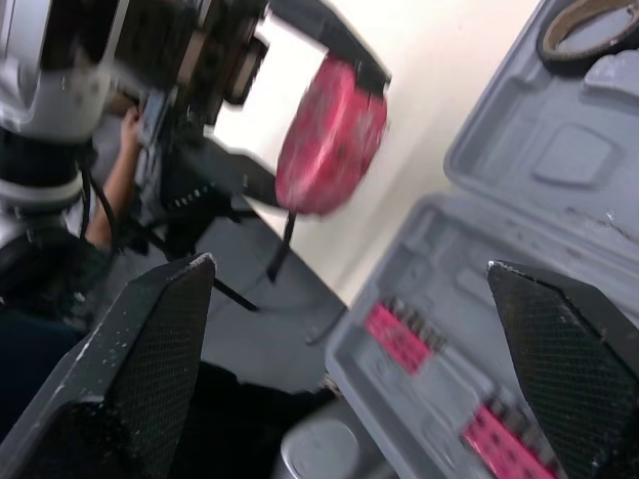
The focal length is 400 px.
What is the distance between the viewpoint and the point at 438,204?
0.691 ft

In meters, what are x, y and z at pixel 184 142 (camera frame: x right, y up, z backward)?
(-0.059, 0.042, -0.174)

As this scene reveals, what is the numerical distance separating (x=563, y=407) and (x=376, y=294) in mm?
158

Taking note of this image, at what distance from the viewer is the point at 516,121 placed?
8.18 inches

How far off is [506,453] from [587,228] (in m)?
0.09

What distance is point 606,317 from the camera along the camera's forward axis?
0.07 m

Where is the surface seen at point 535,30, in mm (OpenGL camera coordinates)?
(109, 106, -200)

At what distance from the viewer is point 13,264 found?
26.0 cm

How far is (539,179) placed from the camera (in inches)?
7.38

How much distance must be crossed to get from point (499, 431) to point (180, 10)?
200 mm

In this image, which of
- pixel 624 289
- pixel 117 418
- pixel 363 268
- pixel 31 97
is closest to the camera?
pixel 117 418

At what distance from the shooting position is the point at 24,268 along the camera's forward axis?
10.41 inches

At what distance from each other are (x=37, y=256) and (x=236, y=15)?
0.21 metres

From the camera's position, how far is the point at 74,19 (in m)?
0.13

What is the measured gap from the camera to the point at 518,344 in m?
0.09

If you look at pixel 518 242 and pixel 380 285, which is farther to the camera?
pixel 380 285

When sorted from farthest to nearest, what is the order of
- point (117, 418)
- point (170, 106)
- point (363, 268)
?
point (363, 268), point (170, 106), point (117, 418)

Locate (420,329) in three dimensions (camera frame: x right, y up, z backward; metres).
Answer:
(0.052, -0.046, -0.205)

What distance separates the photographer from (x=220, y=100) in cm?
18.9

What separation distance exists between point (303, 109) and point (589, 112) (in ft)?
0.43

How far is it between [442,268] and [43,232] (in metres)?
0.26

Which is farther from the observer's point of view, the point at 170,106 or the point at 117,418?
the point at 170,106

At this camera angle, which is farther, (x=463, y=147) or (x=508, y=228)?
(x=463, y=147)
